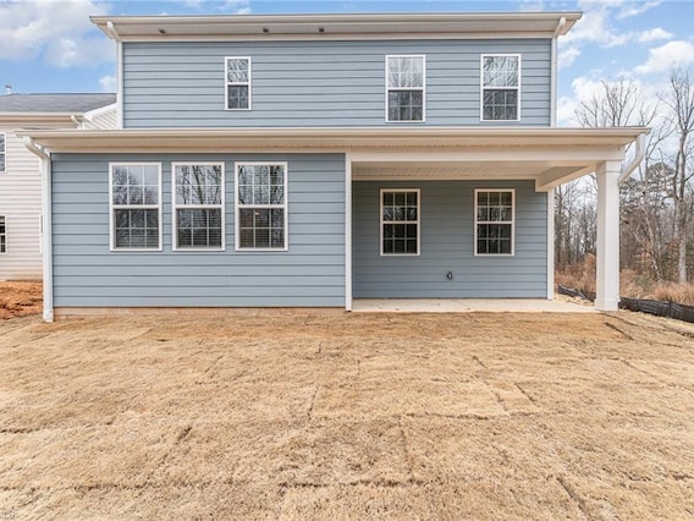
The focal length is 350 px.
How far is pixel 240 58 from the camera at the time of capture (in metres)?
7.72

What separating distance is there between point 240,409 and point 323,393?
68cm

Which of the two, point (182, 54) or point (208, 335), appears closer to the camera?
point (208, 335)

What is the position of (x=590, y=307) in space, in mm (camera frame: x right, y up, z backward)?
(4533, -878, -6400)

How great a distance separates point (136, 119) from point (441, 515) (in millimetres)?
8971

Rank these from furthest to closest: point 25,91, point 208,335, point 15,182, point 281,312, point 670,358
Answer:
point 25,91 → point 15,182 → point 281,312 → point 208,335 → point 670,358

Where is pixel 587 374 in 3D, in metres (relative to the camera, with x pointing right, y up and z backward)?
(2.33, -1.11, -3.35)

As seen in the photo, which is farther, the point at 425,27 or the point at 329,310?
the point at 425,27

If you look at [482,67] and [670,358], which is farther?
[482,67]

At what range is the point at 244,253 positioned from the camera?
19.9 feet

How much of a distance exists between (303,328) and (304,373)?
1786 millimetres

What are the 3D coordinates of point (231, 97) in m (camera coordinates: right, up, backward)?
(-2.55, 3.61, -7.76)

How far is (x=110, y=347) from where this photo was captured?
14.3ft

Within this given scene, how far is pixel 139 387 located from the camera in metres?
3.15

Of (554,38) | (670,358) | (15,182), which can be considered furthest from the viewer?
(15,182)

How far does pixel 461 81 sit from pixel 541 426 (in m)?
7.35

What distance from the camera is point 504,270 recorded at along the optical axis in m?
7.52

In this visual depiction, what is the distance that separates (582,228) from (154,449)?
18.5 m

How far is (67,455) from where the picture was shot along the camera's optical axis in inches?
82.5

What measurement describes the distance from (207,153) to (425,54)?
5.17 m

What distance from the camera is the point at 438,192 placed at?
25.0 ft

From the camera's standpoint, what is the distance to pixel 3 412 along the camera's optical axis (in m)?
2.66

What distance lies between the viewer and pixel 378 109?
7.66 m
